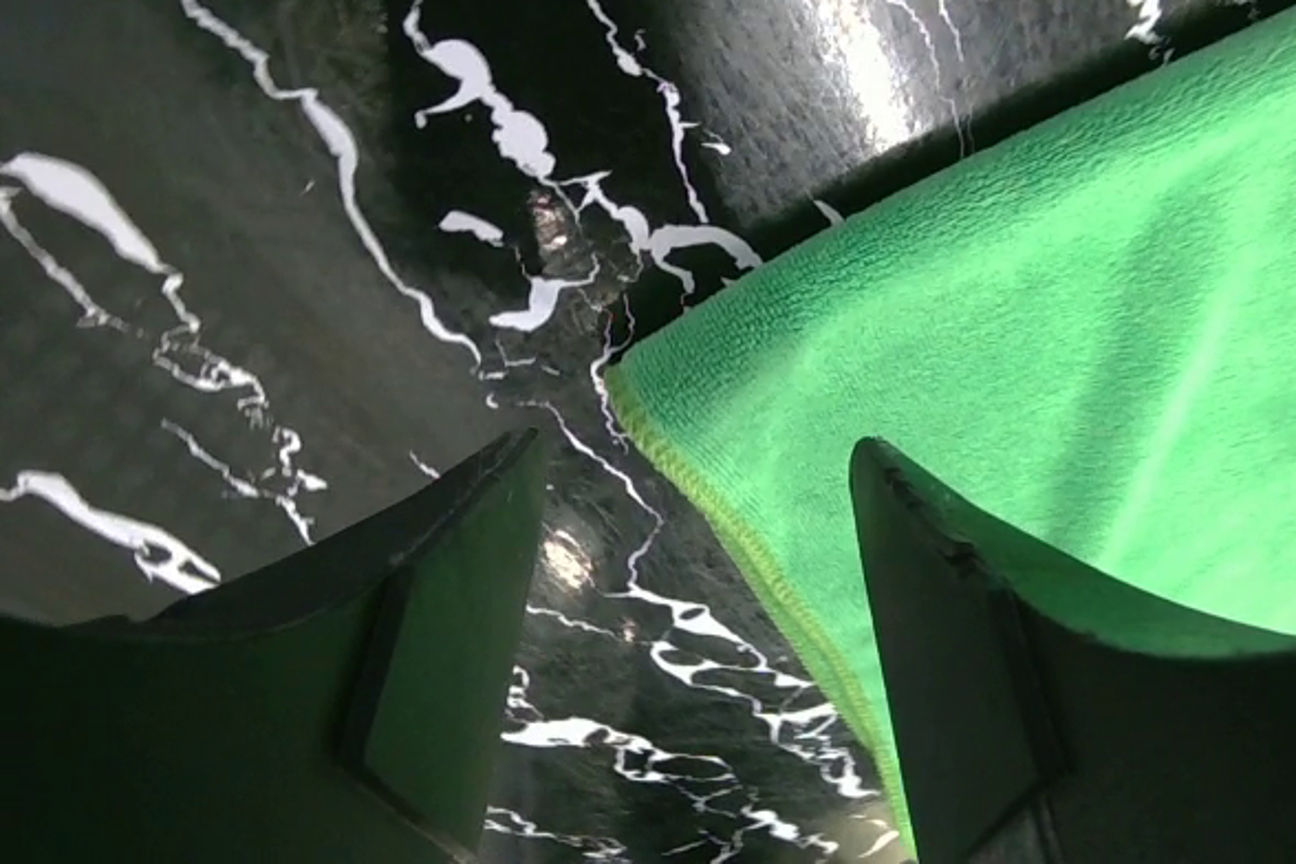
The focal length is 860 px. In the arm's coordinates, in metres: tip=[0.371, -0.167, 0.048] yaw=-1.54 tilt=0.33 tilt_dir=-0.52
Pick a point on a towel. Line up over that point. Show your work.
Towel: pixel (1129, 325)
Spot straight below the gripper: (679, 380)
Offset right in the picture: about 0.100 m
Offset up in the picture: about 0.000 m
Picture right, in the arm's axes = (cos(yaw), sin(yaw)) = (cos(-1.54), sin(-1.54)) = (0.031, -1.000)
Picture up, in the arm's axes = (-sin(yaw), cos(yaw)) = (1.000, 0.031)
Move = offset right * picture right + offset up * picture up = 0.100 * (0.031, -1.000) + 0.000 * (1.000, 0.031) = (0.003, -0.100) m
New position = tip + move = (0.371, -0.167) + (0.003, -0.100) = (0.374, -0.267) m
Distance to move = sqrt(0.003^2 + (-0.100)^2) = 0.100 m
Already lined up (within 0.02 m)? 0.100 >= 0.02, so no
